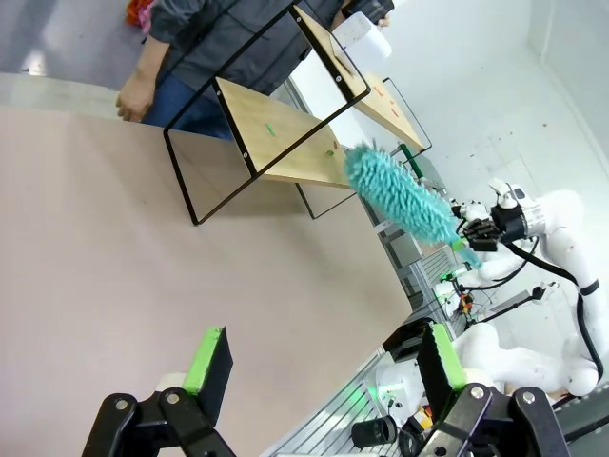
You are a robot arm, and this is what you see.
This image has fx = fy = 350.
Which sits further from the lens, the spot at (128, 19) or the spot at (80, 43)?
the spot at (128, 19)
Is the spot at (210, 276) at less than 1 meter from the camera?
yes
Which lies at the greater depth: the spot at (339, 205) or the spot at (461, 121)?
the spot at (461, 121)
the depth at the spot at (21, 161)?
0.351 meters
